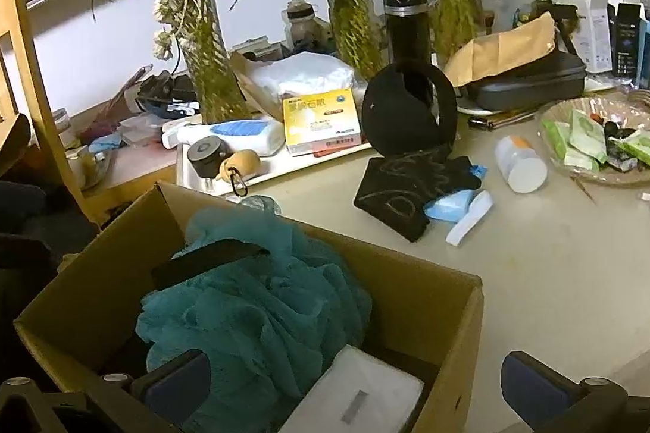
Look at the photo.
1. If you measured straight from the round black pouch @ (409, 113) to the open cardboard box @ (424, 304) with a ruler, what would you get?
Straight line: 37.1 centimeters.
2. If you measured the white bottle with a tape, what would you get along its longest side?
Probably 7.9 centimeters.
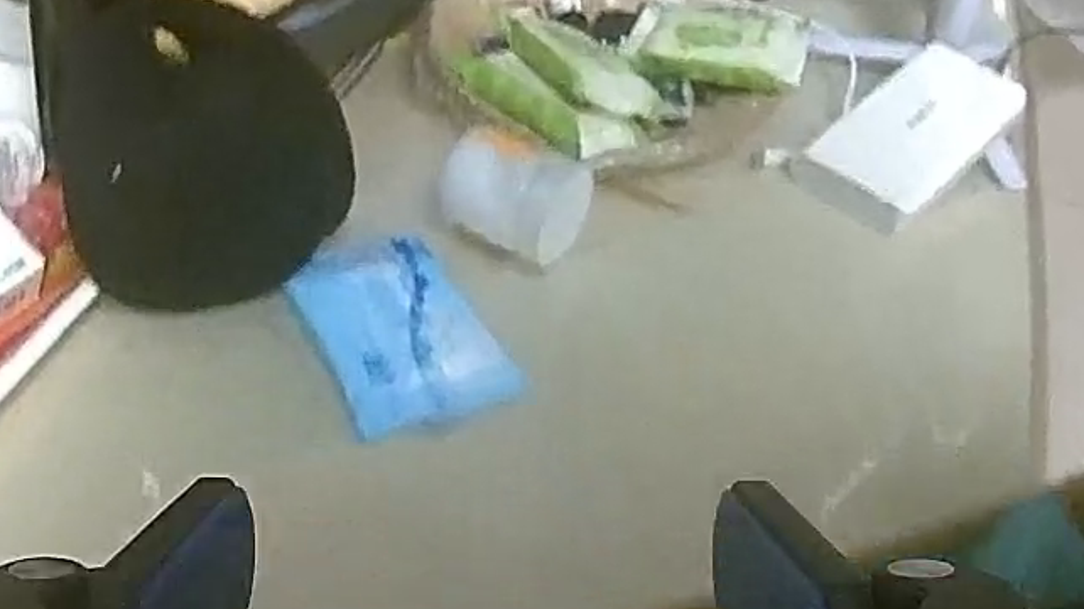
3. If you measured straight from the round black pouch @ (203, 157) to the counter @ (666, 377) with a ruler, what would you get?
Straight line: 23.3 centimeters.
